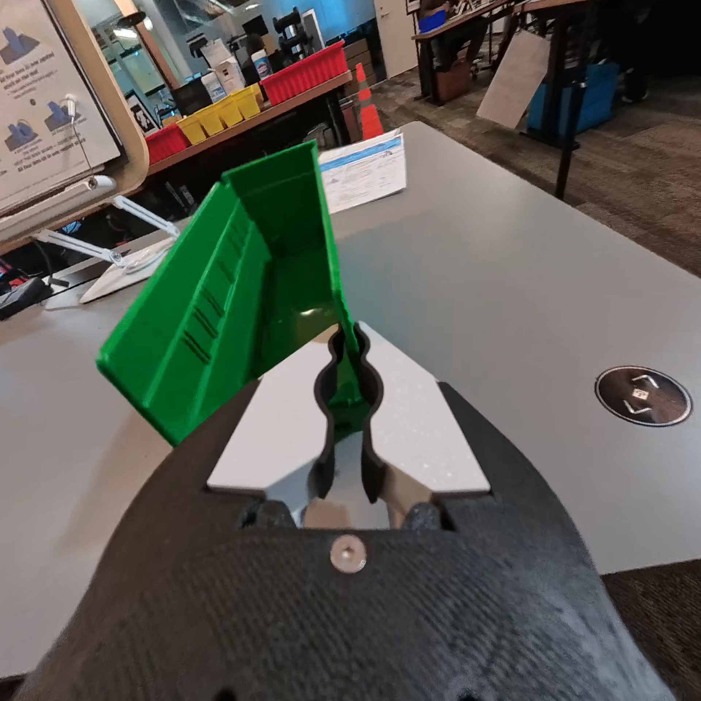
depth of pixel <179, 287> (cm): 17.4
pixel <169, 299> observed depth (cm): 16.3
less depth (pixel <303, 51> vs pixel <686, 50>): pixel <303, 51>
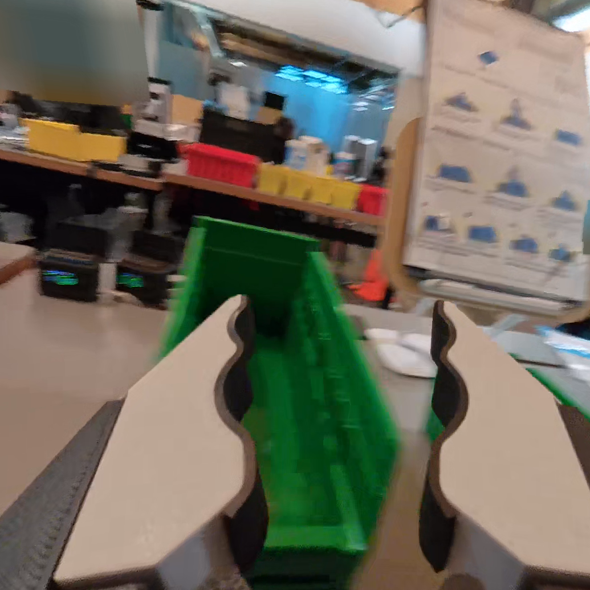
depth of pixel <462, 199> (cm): 60.1
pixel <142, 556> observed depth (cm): 6.3
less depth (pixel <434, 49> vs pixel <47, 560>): pixel <47, 560>
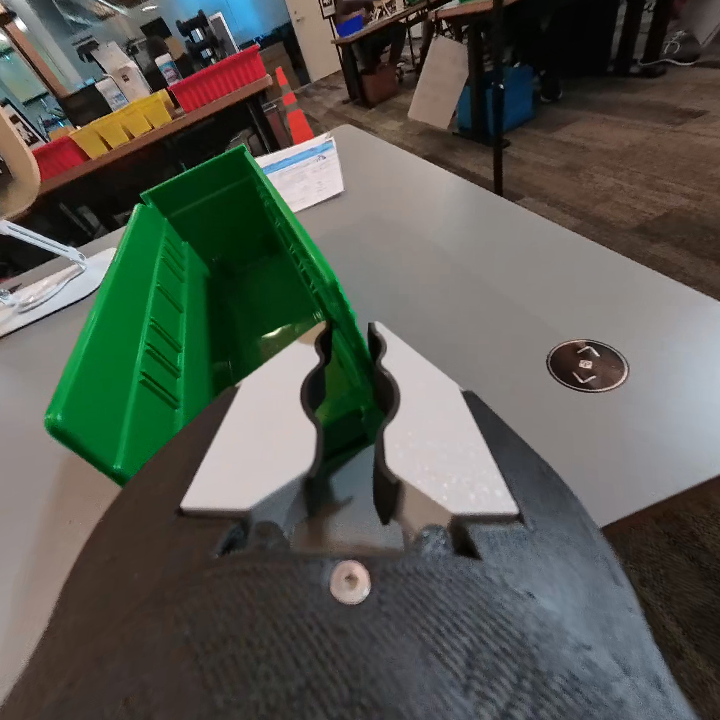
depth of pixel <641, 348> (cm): 17.2
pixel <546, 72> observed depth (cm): 220.8
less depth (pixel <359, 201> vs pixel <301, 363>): pixel <301, 363>
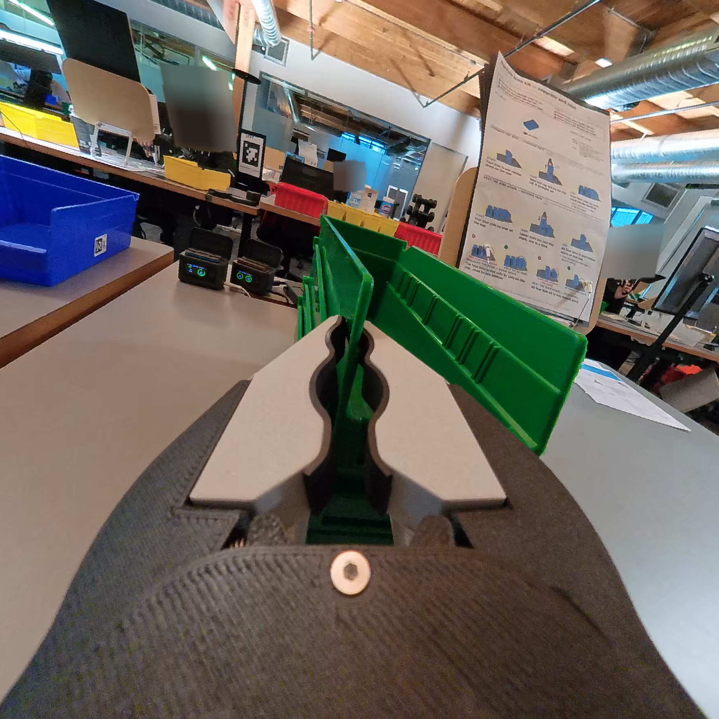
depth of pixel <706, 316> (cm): 313.2
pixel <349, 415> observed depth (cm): 13.7
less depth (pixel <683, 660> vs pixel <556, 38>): pixel <683, 660>
